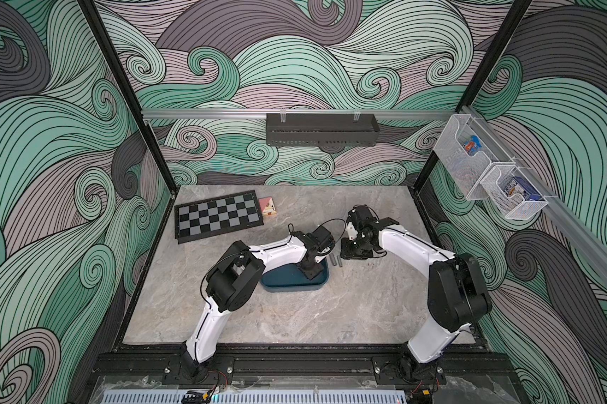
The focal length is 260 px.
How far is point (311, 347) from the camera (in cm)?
81.7
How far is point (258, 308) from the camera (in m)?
0.87
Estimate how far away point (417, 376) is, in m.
0.68
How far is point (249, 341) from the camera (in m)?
0.81
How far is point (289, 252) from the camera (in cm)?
63.8
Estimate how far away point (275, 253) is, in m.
0.60
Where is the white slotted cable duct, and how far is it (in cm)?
(363, 397), 70.9 cm
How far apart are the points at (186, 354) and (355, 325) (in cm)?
51.5
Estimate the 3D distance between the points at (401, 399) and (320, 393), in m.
0.22
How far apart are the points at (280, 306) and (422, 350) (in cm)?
43.1
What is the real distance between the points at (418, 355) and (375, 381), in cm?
18.0
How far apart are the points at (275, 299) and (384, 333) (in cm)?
36.9
